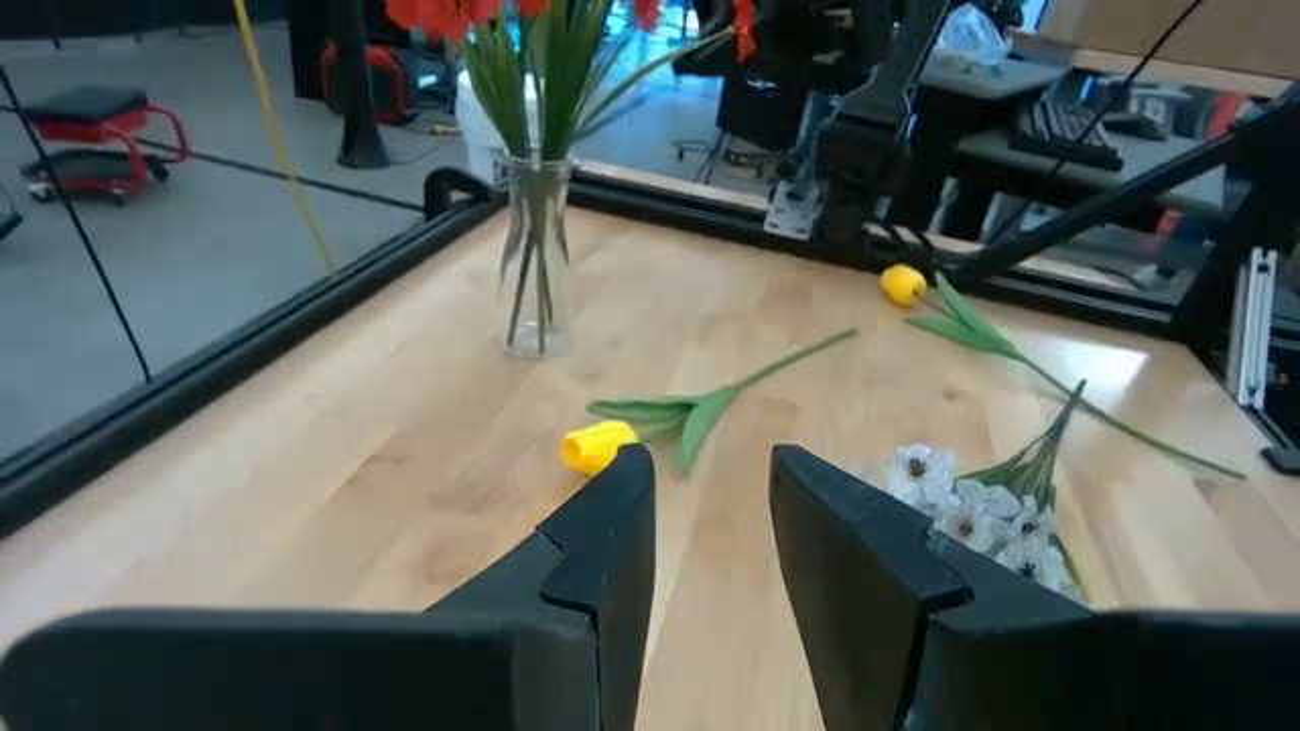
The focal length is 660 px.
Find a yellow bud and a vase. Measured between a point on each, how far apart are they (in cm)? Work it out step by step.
Yellow bud: at (590, 447), depth ≈ 37.0 cm
Vase: at (535, 287), depth ≈ 48.2 cm
Difference across the image ≈ 11.6 cm
Depth difference = 48.2 - 37.0 = 11.2 cm
Straight-line distance = √(difference across the image² + depth difference²) = √(11.6² + 11.2²) = 16.1 cm
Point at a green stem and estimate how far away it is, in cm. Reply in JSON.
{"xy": [774, 366], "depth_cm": 52.8}
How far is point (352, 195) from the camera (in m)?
3.274
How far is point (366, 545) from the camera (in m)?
0.325
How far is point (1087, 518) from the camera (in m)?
0.428
